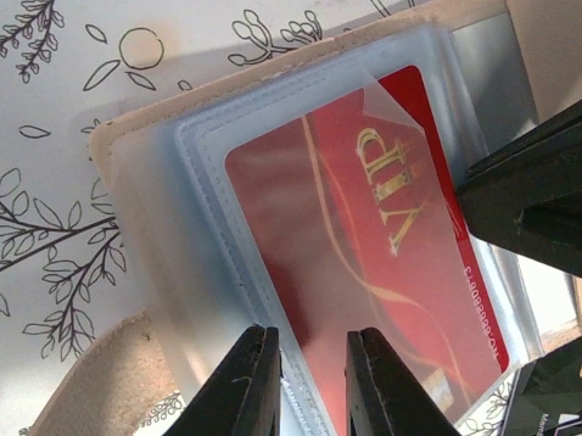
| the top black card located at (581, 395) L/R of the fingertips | right |
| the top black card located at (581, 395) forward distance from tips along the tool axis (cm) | 4.5 |
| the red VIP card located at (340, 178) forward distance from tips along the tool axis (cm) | 3.2 |
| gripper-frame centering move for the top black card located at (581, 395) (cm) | 8.2 right, 6.0 down |
